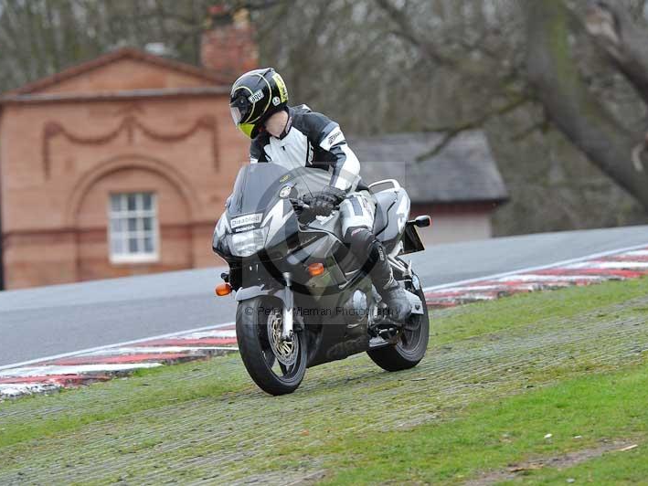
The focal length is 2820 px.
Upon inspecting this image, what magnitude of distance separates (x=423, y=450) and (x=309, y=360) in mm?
4305

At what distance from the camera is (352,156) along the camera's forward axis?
17.3 metres

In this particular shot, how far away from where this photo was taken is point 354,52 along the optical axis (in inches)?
3110

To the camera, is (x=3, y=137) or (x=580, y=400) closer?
(x=580, y=400)

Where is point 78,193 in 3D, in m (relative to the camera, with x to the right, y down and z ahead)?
(-6.47, -1.31, 74.19)

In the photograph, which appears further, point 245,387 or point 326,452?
point 245,387

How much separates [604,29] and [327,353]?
35642 mm

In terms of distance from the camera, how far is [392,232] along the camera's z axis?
1822 centimetres

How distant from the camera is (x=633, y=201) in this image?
78.4 metres

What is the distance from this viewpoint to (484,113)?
59844mm

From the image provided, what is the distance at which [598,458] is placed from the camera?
11.7 meters

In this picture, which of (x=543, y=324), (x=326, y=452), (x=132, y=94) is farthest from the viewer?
(x=132, y=94)

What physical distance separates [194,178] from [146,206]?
1.70m

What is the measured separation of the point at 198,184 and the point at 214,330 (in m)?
49.9

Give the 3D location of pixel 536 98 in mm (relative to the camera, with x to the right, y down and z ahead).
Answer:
(4306, -2929, 57001)

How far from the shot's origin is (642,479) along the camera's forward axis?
10.9 m

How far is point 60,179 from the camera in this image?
74.1 meters

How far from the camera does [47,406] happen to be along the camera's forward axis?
1814 centimetres

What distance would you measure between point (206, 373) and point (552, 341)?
265 cm

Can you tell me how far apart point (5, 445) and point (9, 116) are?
5849 cm

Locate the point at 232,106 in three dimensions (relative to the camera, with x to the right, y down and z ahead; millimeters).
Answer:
(-555, -830, 17125)

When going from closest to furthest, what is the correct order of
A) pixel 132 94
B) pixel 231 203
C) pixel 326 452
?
pixel 326 452 < pixel 231 203 < pixel 132 94

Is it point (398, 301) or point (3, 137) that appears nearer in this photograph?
point (398, 301)
